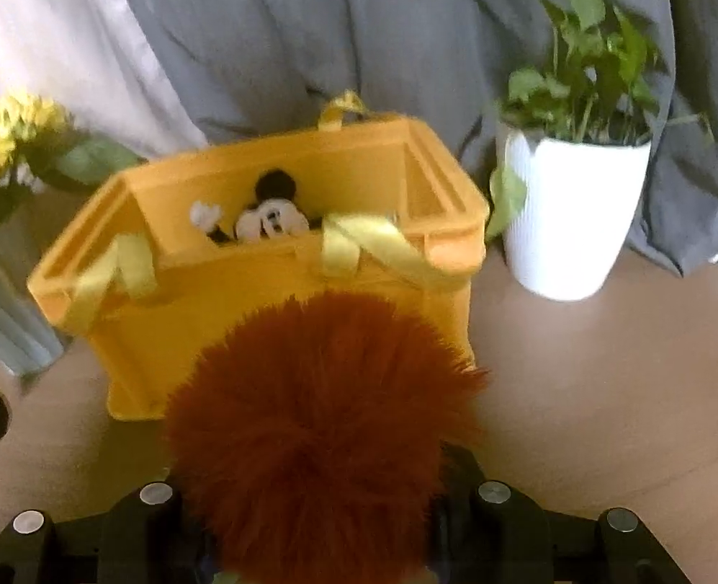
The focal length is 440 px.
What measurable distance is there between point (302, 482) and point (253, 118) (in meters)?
0.403

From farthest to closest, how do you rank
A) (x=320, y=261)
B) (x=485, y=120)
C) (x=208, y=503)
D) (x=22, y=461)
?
1. (x=485, y=120)
2. (x=22, y=461)
3. (x=320, y=261)
4. (x=208, y=503)

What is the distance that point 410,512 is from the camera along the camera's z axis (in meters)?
0.076

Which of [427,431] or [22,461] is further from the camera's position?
[22,461]

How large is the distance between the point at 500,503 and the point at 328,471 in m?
0.034

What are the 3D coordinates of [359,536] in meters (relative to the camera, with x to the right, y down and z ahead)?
(0.001, 0.045, 0.073)

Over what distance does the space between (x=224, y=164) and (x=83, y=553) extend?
1.156 feet

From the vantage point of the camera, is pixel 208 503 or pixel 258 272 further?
pixel 258 272

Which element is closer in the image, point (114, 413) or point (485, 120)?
point (114, 413)

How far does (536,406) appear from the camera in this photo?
295mm

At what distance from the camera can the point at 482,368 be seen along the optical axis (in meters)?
0.328

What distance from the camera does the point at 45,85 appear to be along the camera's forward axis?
0.326m

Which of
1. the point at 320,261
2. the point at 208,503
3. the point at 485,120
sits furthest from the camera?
the point at 485,120

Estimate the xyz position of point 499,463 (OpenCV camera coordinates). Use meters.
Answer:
(0.093, 0.111, 0.264)

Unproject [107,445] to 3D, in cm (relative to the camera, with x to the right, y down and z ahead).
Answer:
(-19.5, 12.2, 29.4)

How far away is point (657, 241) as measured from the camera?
15.75 inches

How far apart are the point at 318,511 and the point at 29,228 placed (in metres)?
0.387

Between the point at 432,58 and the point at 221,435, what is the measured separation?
1.212 ft

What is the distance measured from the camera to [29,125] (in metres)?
0.287

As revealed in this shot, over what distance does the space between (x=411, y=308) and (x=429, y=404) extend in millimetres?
184

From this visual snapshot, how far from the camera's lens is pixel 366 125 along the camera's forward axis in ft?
1.186

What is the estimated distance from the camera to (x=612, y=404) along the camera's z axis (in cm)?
28.5

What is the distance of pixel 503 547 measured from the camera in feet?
0.205
